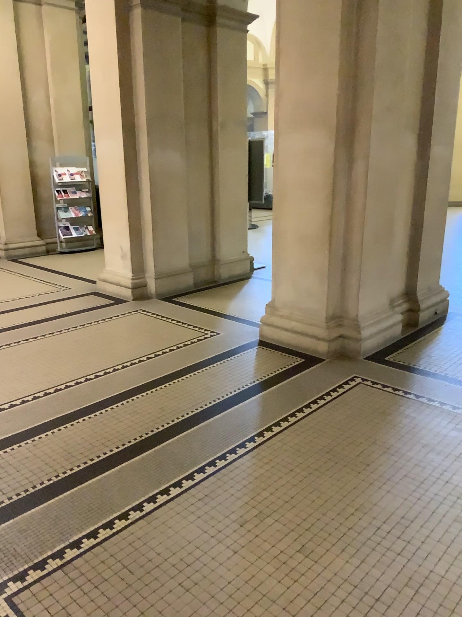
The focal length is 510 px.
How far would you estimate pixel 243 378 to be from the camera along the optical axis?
3.74 meters

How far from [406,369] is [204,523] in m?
2.24

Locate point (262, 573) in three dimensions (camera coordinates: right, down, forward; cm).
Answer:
(12, 104, 196)

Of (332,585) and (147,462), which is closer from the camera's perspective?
(332,585)

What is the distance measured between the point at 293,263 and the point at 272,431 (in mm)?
1663

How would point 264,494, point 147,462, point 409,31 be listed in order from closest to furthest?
point 264,494
point 147,462
point 409,31

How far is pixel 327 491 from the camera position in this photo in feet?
7.99

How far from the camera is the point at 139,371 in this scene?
387 cm

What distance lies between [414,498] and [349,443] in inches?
20.7

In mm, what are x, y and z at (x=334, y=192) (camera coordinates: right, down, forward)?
(811, -844, 3973)

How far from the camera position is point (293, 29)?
369cm

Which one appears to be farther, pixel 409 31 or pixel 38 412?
pixel 409 31

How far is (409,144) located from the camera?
4.16m

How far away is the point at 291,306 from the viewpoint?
4.32 m

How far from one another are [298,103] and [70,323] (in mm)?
2875

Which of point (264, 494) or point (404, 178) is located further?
point (404, 178)

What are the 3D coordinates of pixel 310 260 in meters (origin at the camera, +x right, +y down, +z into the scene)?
(0.65, -0.33, 4.13)

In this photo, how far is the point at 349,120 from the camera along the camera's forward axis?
3.84 m

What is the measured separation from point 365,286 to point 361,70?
1639 millimetres

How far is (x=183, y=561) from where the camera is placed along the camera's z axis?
6.60 ft

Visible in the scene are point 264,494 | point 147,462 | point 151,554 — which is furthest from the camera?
point 147,462

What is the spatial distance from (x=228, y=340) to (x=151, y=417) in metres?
1.48

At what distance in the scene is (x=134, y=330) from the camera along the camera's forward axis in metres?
4.76
